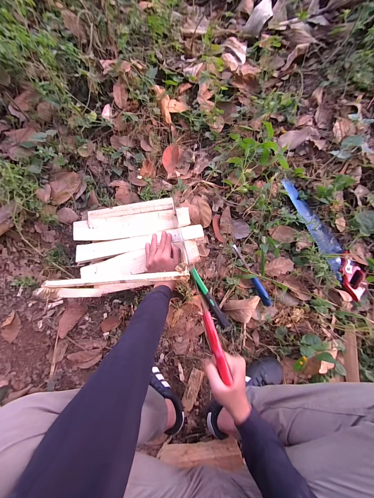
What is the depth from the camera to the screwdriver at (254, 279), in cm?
66.2
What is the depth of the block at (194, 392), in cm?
62.8
